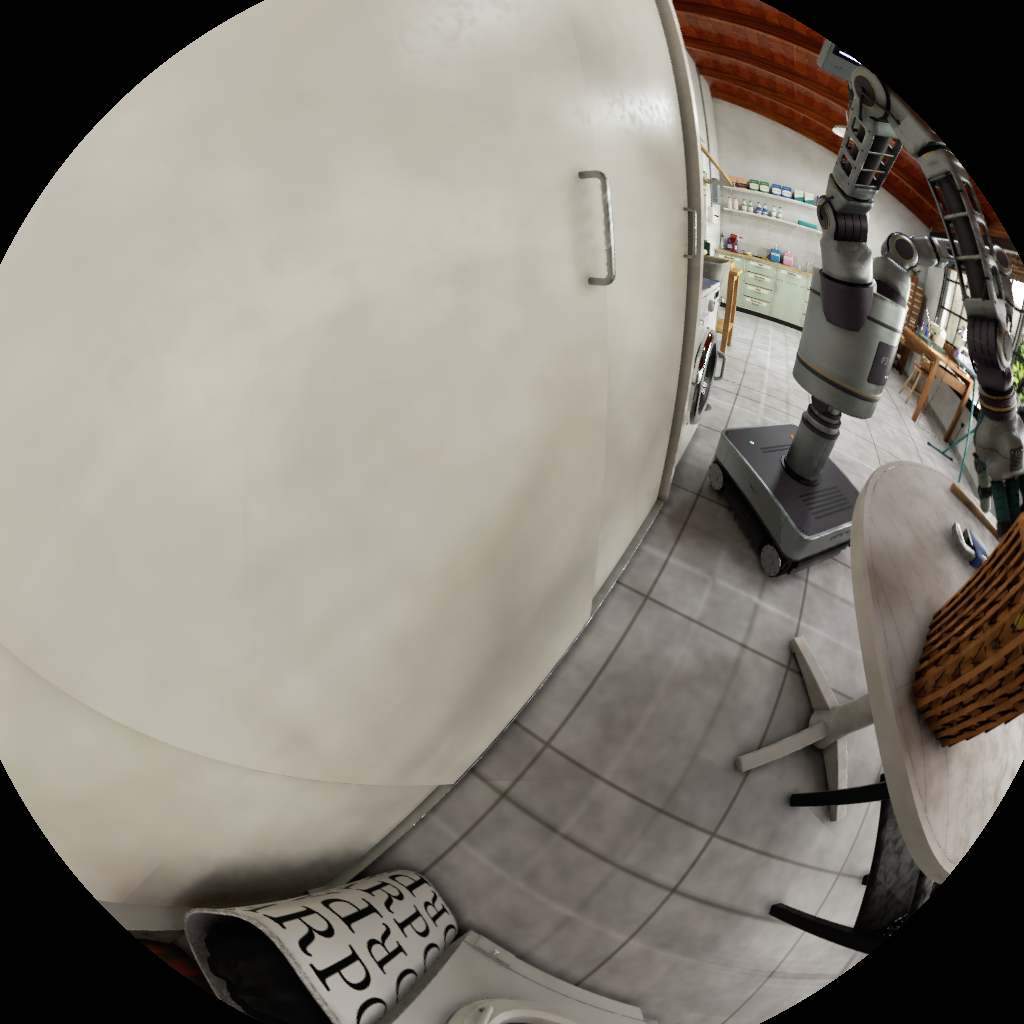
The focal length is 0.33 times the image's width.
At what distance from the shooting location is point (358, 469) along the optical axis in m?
0.228

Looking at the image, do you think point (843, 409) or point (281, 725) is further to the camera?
point (843, 409)

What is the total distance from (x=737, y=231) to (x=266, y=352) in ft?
19.690

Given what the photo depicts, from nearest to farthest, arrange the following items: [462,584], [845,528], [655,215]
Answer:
1. [462,584]
2. [655,215]
3. [845,528]

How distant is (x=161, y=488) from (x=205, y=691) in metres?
0.165

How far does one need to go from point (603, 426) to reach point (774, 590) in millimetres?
1067

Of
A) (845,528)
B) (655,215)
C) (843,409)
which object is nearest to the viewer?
(655,215)

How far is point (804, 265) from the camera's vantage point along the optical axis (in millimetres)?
2658

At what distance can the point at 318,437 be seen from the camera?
0.632 ft

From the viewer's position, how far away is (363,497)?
9.47 inches

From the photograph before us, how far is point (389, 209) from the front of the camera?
5.90 inches

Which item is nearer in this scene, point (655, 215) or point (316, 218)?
point (316, 218)

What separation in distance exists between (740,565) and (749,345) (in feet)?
9.436

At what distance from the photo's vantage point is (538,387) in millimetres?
359

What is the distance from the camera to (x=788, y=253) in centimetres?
264.1

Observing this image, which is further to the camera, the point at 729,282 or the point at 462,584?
the point at 729,282

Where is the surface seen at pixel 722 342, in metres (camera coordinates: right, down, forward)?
(1.800, -1.449, 2.296)

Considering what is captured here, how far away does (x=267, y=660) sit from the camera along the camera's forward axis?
8.23 inches

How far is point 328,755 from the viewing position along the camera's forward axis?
303 millimetres

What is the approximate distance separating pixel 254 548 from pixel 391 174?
0.861 feet

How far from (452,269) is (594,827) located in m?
1.158

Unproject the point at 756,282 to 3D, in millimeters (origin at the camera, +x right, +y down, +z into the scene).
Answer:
(3316, -3113, 3062)

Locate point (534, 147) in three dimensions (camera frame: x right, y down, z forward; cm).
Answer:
(2.1, -34.3, 19.0)
